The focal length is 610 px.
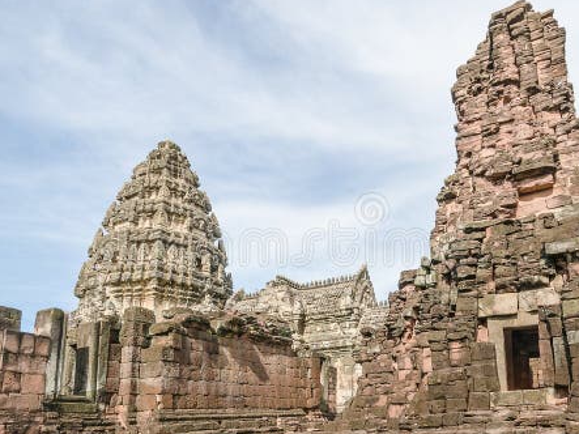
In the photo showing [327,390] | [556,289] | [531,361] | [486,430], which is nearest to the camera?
[486,430]

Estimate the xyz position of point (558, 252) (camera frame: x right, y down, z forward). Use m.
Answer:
(4.89, 0.66, 11.07)

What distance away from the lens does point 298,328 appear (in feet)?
121

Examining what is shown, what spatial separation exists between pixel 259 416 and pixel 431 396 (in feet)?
21.6

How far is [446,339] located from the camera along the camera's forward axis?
37.8ft

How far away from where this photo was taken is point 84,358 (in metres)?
13.7

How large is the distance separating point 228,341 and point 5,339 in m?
5.88

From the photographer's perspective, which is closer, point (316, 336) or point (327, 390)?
point (327, 390)

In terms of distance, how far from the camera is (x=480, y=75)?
1609cm

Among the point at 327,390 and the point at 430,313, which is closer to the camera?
the point at 430,313

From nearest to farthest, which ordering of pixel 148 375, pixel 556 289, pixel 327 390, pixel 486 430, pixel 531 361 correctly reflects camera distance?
pixel 486 430 < pixel 556 289 < pixel 148 375 < pixel 531 361 < pixel 327 390

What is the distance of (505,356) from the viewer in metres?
11.3

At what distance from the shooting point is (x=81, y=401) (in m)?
12.8

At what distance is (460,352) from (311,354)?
9574mm

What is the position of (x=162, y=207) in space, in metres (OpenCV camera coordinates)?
(-6.37, -0.47, 30.66)

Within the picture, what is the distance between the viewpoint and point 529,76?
49.5ft

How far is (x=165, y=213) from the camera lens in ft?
101

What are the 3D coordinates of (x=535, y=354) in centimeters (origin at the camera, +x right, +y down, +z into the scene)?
(681, 383, 1684)

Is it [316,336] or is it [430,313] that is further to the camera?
[316,336]

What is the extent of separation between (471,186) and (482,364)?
17.9 feet

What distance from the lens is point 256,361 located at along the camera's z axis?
1716cm

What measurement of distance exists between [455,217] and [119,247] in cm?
1980

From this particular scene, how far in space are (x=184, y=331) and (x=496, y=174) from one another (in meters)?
8.23
